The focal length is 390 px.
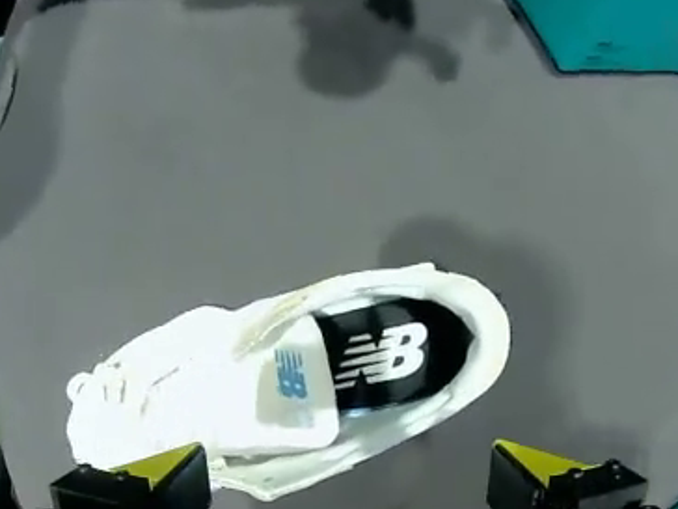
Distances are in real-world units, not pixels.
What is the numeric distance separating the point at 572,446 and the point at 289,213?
0.891 feet

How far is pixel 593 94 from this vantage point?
28.0cm

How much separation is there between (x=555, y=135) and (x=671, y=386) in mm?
233

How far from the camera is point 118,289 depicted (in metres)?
0.275

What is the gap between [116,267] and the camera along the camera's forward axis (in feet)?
0.915

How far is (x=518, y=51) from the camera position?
0.957 feet

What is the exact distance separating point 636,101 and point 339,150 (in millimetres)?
288

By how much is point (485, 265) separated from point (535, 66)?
191 mm

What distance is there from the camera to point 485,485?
9.09 inches

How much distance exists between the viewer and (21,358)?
27.1cm

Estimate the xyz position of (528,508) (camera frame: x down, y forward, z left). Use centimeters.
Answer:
(5.8, 7.1, -4.5)

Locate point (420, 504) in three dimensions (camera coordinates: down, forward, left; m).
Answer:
(0.173, 0.232, -0.057)

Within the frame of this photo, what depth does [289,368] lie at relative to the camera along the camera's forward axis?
173 mm

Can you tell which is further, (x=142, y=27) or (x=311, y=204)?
(x=142, y=27)

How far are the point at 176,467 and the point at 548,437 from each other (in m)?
0.258

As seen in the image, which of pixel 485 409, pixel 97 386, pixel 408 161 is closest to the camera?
pixel 97 386

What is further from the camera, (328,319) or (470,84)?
(470,84)

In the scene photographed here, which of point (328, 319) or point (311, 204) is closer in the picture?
point (328, 319)

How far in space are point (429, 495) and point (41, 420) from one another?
33.7cm

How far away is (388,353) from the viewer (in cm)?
21.5

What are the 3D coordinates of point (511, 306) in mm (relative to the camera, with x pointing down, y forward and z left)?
(34, 254, -119)

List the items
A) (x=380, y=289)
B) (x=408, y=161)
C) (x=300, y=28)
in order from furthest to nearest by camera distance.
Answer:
(x=300, y=28) > (x=408, y=161) > (x=380, y=289)

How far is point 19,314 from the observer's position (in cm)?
27.9
